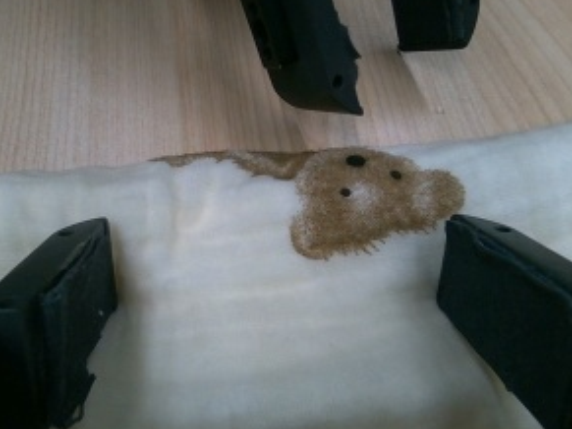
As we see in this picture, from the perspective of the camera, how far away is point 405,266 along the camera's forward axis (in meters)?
0.093

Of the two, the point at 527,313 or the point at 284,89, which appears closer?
the point at 527,313

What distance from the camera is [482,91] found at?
138 mm

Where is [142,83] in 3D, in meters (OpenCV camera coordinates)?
(-0.044, -0.040, 0.127)

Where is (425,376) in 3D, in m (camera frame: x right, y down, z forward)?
(0.026, 0.031, 0.085)

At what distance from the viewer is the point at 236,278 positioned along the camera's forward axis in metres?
0.088

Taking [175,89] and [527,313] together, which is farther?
[175,89]

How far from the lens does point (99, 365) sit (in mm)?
79

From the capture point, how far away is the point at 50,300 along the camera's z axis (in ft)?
0.192

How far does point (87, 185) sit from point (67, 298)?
3.8 centimetres

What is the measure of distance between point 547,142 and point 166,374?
99 mm

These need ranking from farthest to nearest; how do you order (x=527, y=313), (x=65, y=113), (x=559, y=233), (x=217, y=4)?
(x=217, y=4) > (x=65, y=113) > (x=559, y=233) > (x=527, y=313)

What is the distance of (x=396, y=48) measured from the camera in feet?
0.467

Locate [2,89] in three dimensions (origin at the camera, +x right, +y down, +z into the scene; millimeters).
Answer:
(-87, -38, 121)

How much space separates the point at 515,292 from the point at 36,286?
7.5 cm

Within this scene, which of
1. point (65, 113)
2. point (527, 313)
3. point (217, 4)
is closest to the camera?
point (527, 313)

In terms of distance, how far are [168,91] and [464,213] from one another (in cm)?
8.8

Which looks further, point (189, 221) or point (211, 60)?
point (211, 60)

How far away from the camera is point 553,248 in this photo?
0.098 metres

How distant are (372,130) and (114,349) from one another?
0.298ft

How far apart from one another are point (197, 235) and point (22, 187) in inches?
1.64

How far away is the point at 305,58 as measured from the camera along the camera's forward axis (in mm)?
96

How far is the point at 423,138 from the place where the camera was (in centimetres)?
12.9
